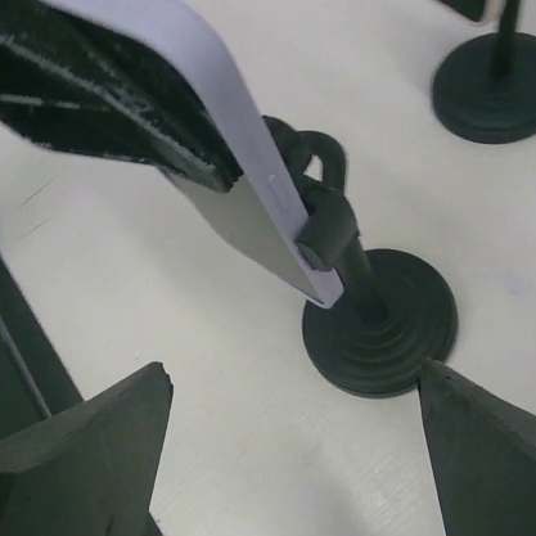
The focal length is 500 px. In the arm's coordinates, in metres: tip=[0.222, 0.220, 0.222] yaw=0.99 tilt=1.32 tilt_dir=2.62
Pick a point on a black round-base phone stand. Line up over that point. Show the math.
Black round-base phone stand: at (501, 86)
Where the gripper would land: (369, 467)
Offset right in the image ≈ 0.130 m
Offset up in the image ≈ 0.294 m
Image right, in the arm's axes = (cos(yaw), sin(yaw)) = (cos(0.99), sin(0.99)) = (0.549, 0.836)
Image up, in the arm's axes = (-sin(yaw), cos(yaw)) = (-0.836, 0.549)
Move = offset right × image right + offset up × image up = 0.130 × (0.549, 0.836) + 0.294 × (-0.836, 0.549) = (-0.174, 0.270) m
New position = tip + move = (0.222, 0.220) + (-0.174, 0.270) = (0.048, 0.490) m
Distance to move = √((-0.174)² + 0.270²) = 0.321 m
Lined up before the move (within 0.02 m)? 0.321 ≥ 0.02, so no
